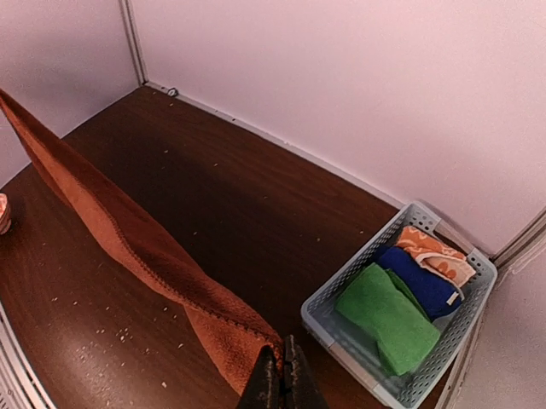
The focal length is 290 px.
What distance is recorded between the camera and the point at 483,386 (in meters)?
0.304

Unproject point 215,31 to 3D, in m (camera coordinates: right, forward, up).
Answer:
(-0.147, 0.595, 0.406)

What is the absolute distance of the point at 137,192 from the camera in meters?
0.573

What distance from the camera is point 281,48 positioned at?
52.8 cm

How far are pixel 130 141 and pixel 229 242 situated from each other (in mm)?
412

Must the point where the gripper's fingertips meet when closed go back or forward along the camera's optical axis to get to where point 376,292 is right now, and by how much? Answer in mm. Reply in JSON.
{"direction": "forward", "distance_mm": 289}

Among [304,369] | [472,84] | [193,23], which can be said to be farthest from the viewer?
[193,23]

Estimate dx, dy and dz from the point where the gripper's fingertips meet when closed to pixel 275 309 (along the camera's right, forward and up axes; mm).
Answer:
(-5, 345, -114)

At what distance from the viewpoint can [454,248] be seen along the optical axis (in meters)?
0.447

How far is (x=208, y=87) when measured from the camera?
2.441 ft

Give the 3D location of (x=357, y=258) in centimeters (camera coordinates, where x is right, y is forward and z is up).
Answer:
(11.7, 41.1, -8.2)

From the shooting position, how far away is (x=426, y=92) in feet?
1.352

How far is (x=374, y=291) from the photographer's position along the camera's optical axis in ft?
1.254

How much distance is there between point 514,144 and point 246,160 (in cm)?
53.7

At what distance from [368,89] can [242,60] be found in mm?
305

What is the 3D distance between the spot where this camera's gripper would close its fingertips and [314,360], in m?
0.350

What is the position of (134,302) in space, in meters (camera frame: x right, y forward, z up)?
(-0.240, 0.426, -0.168)

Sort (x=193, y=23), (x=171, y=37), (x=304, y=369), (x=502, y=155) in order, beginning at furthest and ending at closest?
(x=171, y=37)
(x=193, y=23)
(x=502, y=155)
(x=304, y=369)

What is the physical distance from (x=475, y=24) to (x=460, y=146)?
214 millimetres

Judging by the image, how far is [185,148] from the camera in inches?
26.10

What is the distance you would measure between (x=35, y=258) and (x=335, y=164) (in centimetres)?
70.3

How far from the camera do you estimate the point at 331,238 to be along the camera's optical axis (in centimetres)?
52.1

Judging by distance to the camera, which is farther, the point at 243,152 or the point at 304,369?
the point at 243,152

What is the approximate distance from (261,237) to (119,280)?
0.271 m

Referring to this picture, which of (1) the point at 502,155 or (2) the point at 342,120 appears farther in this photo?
(2) the point at 342,120

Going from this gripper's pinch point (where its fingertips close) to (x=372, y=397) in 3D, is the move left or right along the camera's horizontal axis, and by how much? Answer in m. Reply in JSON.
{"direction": "right", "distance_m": 0.140}

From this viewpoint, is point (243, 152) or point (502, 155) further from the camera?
point (243, 152)
